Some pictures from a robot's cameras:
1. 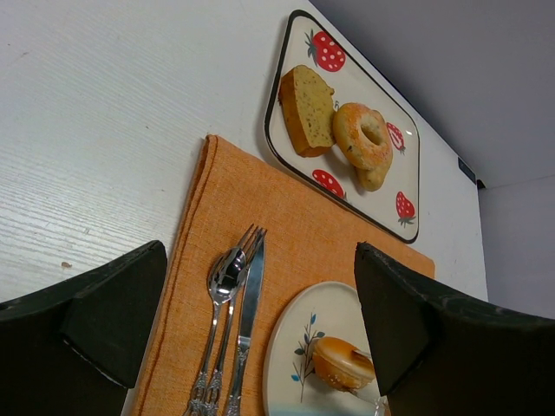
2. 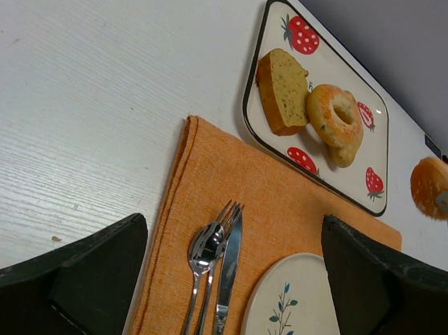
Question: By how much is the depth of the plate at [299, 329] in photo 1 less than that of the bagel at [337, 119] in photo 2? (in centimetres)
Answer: 6.9 cm

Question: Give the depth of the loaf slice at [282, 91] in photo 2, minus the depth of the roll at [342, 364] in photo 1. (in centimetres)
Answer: 8.8 cm

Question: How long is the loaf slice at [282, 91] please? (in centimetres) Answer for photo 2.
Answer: about 12.0 cm

